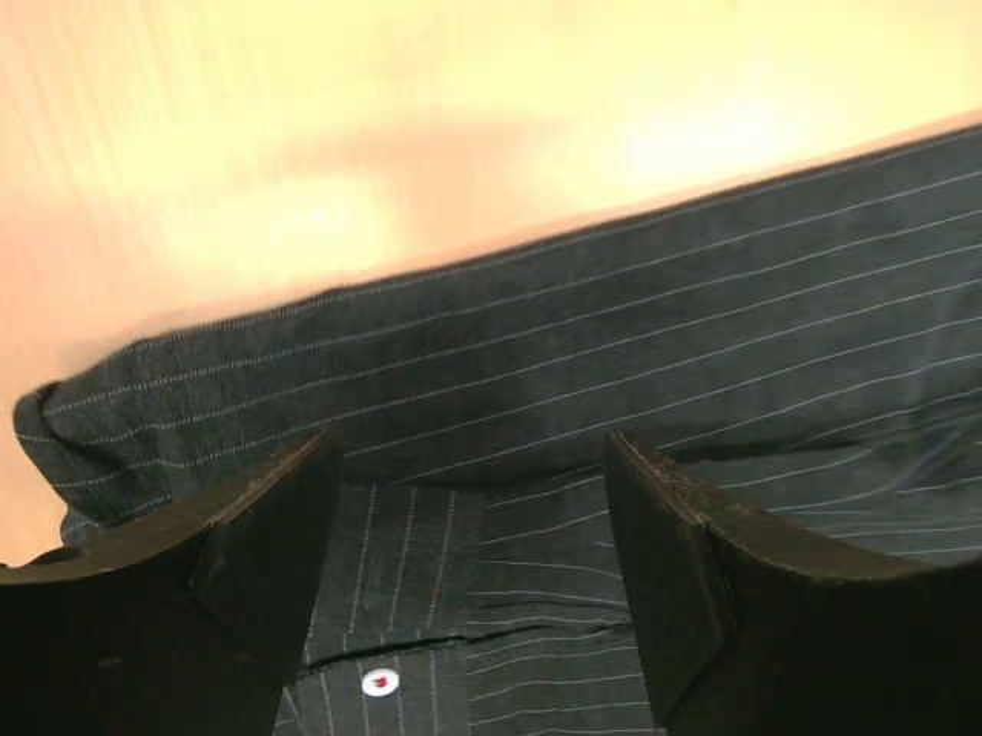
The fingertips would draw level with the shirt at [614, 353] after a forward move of 3 centimetres.
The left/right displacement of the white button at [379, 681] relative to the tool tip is 3 centimetres to the left.
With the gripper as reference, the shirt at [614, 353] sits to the right.
